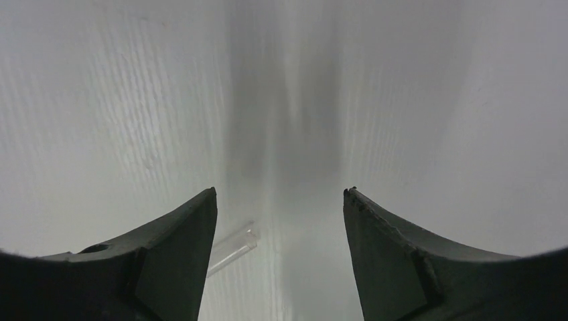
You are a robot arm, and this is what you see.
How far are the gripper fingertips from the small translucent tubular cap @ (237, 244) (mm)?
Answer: Distance is 62 millimeters.
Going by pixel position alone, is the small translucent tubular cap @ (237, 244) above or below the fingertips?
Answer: In the image, the small translucent tubular cap @ (237, 244) is below the fingertips.
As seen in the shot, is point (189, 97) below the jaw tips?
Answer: No.
